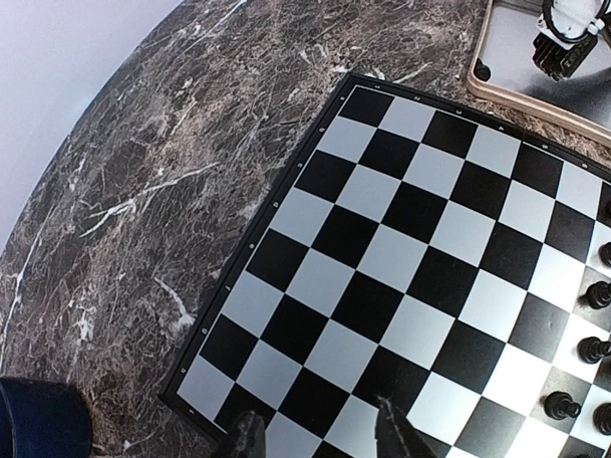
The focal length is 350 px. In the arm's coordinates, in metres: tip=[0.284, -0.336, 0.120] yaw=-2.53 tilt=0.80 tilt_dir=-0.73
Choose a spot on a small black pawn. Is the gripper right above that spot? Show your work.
Small black pawn: pixel (592, 349)
Going straight down, the gripper lands at: (358, 397)
Offset right in the image ≈ 0.134 m
Offset up in the image ≈ 0.010 m
Image right, in the arm's axes = (cos(yaw), sin(yaw)) = (cos(-2.53), sin(-2.53)) = (-0.819, -0.574)
Image up, in the arm's axes = (-sin(yaw), cos(yaw)) = (0.574, -0.819)
Move = offset right · image right + offset up · image up = 0.134 · (-0.819, -0.574) + 0.010 · (0.574, -0.819) = (-0.104, -0.085) m
Goal = tip + move = (0.284, -0.336) + (-0.104, -0.085) = (0.180, -0.421) m
Length of the move = √((-0.104)² + (-0.085)²) = 0.134 m
Lined up (within 0.02 m)? 0.134 ≥ 0.02, so no
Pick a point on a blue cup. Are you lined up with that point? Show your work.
Blue cup: pixel (45, 422)
Going straight down, the gripper lands at: (358, 397)
Offset right in the image ≈ -0.231 m
Offset up in the image ≈ -0.043 m
Image right, in the arm's axes = (cos(yaw), sin(yaw)) = (cos(-2.53), sin(-2.53)) = (-0.819, -0.574)
Image up, in the arm's axes = (-sin(yaw), cos(yaw)) = (0.574, -0.819)
Move = offset right · image right + offset up · image up = -0.231 · (-0.819, -0.574) + (-0.043) · (0.574, -0.819) = (0.165, 0.168) m
Goal = tip + move = (0.284, -0.336) + (0.165, 0.168) = (0.449, -0.168) m
Length of the move = √(0.165² + 0.168²) = 0.235 m
Lined up (within 0.02 m)? 0.235 ≥ 0.02, so no
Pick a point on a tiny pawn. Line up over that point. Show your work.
Tiny pawn: pixel (560, 407)
Going straight down, the gripper lands at: (358, 397)
Offset right in the image ≈ 0.111 m
Offset up in the image ≈ -0.018 m
Image right, in the arm's axes = (cos(yaw), sin(yaw)) = (cos(-2.53), sin(-2.53)) = (-0.819, -0.574)
Image up, in the arm's axes = (-sin(yaw), cos(yaw)) = (0.574, -0.819)
Move = offset right · image right + offset up · image up = 0.111 · (-0.819, -0.574) + (-0.018) · (0.574, -0.819) = (-0.101, -0.049) m
Goal = tip + move = (0.284, -0.336) + (-0.101, -0.049) = (0.183, -0.385) m
Length of the move = √((-0.101)² + (-0.049)²) = 0.112 m
Already lined up (within 0.02 m)? 0.112 ≥ 0.02, so no
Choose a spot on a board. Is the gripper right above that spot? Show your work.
Board: pixel (415, 263)
Going straight down, the gripper lands at: (358, 397)
Offset right in the image ≈ 0.035 m
Offset up in the image ≈ 0.073 m
Image right, in the arm's axes = (cos(yaw), sin(yaw)) = (cos(-2.53), sin(-2.53)) = (-0.819, -0.574)
Image up, in the arm's axes = (-sin(yaw), cos(yaw)) = (0.574, -0.819)
Move = offset right · image right + offset up · image up = 0.035 · (-0.819, -0.574) + 0.073 · (0.574, -0.819) = (0.013, -0.080) m
Goal = tip + move = (0.284, -0.336) + (0.013, -0.080) = (0.297, -0.416) m
Length of the move = √(0.013² + (-0.080)²) = 0.081 m
Lined up (within 0.02 m)? 0.081 ≥ 0.02, so no
